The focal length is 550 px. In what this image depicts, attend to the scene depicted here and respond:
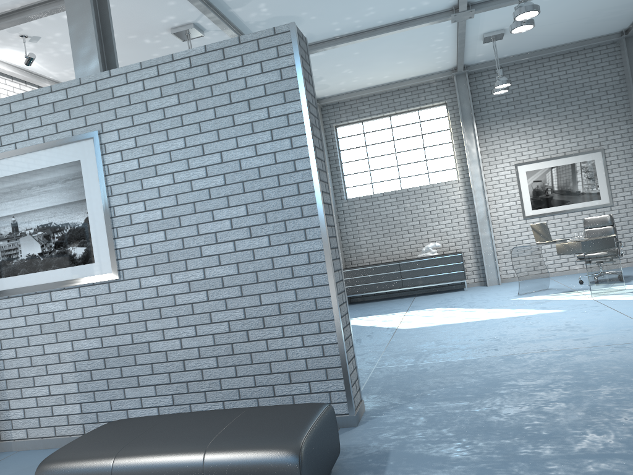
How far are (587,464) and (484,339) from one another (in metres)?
2.95

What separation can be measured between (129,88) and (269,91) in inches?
38.8

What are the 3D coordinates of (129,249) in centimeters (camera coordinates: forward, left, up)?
(367, 125, -8)

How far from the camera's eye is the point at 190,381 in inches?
141

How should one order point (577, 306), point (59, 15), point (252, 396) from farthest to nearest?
point (577, 306) > point (59, 15) > point (252, 396)

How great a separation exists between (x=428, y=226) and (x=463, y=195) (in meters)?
0.86

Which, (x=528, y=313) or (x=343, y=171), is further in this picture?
(x=343, y=171)

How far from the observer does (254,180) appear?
3.45 metres

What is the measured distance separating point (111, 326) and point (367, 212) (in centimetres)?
739

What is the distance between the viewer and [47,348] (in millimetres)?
3840

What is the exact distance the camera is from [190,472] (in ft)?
7.44

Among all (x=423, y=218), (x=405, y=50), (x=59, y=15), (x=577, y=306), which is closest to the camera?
(x=59, y=15)

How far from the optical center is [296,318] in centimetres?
340

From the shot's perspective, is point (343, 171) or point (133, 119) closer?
point (133, 119)

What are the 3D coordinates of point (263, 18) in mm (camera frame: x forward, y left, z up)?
(6718, 655, 2678)

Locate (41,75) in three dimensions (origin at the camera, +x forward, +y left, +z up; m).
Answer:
(7.38, 3.70, 2.18)

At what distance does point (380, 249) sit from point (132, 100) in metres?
7.44

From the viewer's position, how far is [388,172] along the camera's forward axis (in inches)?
422

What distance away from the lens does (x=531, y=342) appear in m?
4.86

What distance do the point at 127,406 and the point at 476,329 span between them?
3.68m

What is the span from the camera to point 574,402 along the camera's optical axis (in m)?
3.15

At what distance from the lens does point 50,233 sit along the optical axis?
3.81 m

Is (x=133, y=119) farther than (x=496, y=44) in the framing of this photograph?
No
